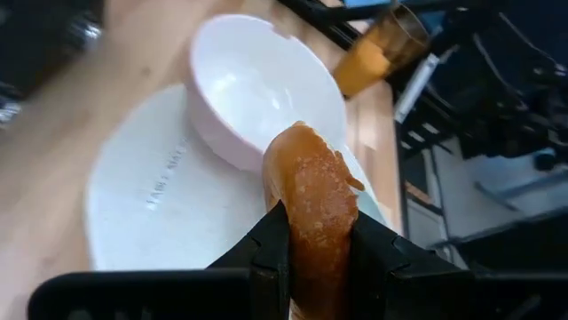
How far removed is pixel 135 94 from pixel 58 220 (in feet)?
0.481

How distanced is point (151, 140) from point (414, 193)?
2278mm

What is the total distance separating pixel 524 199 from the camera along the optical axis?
2.895m

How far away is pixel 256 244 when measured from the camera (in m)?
0.070

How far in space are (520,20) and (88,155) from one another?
918 mm

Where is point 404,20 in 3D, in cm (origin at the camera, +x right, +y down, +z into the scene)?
(18.1, -22.0, 44.0)

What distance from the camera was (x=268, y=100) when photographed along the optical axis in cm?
37.1

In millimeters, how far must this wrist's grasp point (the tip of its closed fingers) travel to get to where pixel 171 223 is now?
203

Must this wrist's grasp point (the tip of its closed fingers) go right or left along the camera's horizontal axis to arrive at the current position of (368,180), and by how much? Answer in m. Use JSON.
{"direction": "right", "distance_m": 0.124}

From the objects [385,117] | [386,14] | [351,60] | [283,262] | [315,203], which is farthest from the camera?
[385,117]

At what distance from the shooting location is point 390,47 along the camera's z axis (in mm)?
439

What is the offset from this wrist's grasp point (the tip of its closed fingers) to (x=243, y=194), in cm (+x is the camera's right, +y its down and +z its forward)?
(-5.9, 1.6, 21.7)

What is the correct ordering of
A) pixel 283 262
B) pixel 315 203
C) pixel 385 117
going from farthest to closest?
pixel 385 117, pixel 315 203, pixel 283 262

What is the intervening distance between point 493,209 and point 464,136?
270.9 centimetres

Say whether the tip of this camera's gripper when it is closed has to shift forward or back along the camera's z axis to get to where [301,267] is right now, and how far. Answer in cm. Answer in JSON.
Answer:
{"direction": "back", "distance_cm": 2.7}

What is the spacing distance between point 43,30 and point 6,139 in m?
0.093

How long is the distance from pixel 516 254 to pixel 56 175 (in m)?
2.286

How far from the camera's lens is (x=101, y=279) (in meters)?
0.035

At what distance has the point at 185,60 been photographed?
369 millimetres

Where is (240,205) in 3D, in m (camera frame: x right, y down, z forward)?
(-0.052, 0.047, 0.317)

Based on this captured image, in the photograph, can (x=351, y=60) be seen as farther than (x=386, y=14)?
Yes

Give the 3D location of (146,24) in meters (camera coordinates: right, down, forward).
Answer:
(-0.177, -0.175, 0.360)

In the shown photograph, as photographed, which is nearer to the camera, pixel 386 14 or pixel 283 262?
pixel 283 262

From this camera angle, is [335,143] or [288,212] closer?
[288,212]

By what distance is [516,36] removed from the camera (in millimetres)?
666

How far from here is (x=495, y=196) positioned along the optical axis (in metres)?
3.013

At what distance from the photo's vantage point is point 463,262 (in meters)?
1.998
